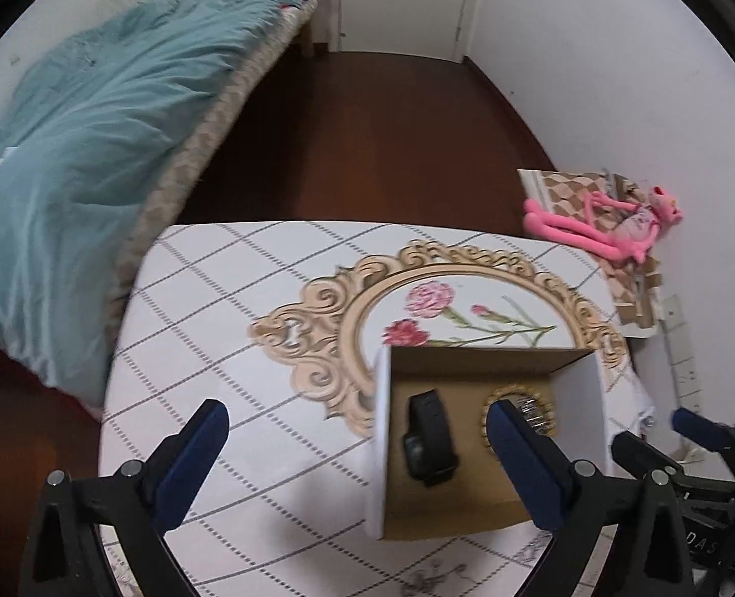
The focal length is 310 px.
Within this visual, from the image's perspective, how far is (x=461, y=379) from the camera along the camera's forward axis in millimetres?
248

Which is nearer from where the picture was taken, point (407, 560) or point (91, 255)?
point (407, 560)

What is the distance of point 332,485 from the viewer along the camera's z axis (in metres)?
0.207

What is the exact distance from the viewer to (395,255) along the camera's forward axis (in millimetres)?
308

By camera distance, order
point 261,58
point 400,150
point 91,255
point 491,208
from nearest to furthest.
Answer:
point 91,255 < point 261,58 < point 491,208 < point 400,150

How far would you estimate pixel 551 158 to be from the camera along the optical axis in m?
1.058

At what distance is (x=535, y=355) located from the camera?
8.10 inches

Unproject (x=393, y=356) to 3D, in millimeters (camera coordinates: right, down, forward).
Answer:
(17, 39, 207)

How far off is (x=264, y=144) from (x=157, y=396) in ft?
3.619

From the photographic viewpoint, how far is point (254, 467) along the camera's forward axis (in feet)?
0.680

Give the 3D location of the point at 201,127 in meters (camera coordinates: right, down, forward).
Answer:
(-0.274, -0.291, 0.414)

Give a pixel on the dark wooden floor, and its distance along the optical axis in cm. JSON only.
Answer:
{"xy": [364, 142], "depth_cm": 109.2}

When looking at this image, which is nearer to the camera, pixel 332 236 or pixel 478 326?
pixel 478 326

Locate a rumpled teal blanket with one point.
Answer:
[73, 132]

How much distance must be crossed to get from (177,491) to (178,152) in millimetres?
470

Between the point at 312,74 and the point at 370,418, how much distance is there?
71.87 inches

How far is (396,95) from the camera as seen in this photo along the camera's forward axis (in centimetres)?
132.1

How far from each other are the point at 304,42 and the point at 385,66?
551 millimetres

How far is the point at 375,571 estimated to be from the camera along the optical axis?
6.85 inches
